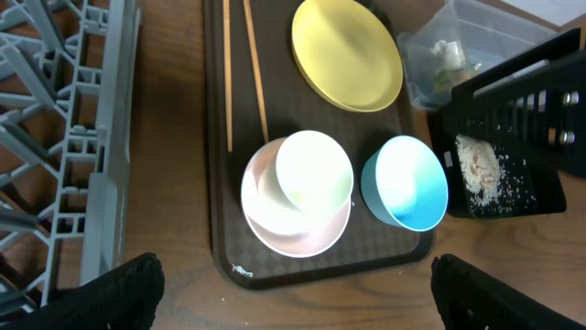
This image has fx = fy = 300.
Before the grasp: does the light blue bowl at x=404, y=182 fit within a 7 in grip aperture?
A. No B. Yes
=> B. Yes
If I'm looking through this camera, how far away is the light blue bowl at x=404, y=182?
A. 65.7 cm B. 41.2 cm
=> B. 41.2 cm
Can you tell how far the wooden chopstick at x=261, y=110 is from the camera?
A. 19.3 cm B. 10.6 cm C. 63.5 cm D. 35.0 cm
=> D. 35.0 cm
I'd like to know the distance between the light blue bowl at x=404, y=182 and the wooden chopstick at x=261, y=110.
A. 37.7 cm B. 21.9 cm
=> B. 21.9 cm
